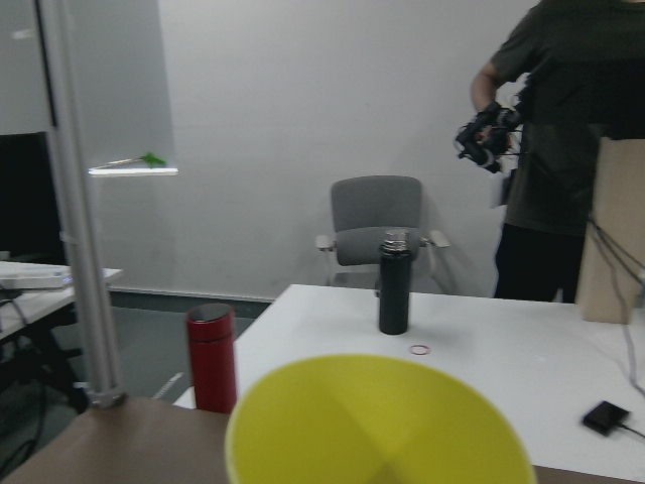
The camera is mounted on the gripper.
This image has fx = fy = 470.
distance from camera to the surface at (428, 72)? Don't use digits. Two thousand one hundred fifty-seven millimetres.
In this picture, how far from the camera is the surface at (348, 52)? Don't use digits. Two thousand two hundred seventeen millimetres.
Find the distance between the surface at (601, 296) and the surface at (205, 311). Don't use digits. Eight hundred ninety-five millimetres.
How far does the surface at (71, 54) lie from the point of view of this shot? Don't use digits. Five hundred sixty-four millimetres.
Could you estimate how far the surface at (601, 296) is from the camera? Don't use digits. One thousand sixty millimetres.
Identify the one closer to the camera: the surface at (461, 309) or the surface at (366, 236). The surface at (461, 309).
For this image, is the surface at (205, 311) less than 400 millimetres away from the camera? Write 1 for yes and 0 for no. 0
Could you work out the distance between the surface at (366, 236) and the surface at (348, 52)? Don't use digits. Eight hundred seventy-five millimetres.
